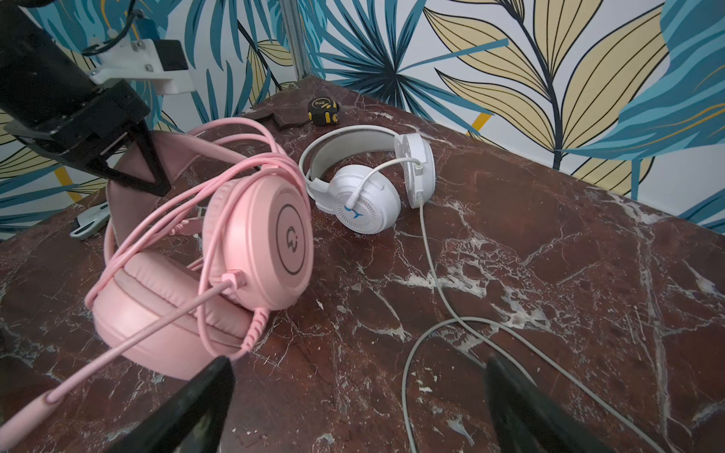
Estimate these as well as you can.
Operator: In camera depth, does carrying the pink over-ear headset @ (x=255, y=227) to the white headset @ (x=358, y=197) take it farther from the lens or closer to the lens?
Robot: Farther.
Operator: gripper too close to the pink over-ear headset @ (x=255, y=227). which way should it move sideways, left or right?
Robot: Right.
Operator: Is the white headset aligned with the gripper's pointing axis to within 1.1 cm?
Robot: Nope.
